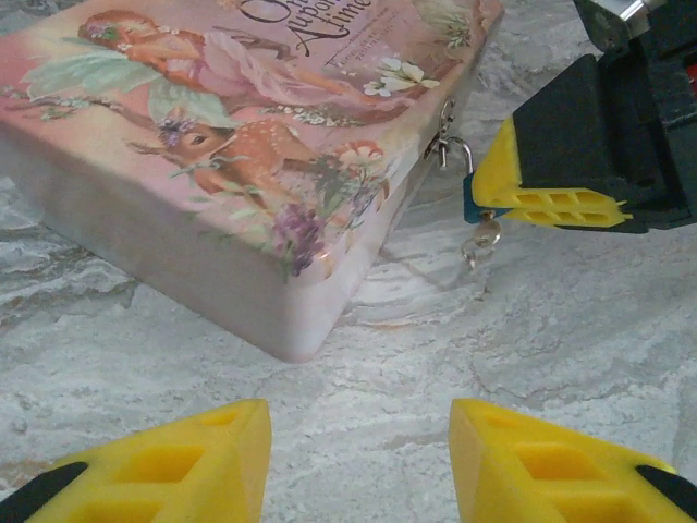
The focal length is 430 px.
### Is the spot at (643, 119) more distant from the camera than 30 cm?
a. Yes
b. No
b.

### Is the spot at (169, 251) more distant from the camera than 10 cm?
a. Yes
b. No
a.

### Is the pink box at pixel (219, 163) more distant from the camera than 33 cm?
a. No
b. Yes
a.

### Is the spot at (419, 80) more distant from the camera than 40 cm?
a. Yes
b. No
b.

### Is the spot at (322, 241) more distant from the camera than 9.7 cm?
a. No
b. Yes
b.

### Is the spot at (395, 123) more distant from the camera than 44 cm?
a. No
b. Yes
a.

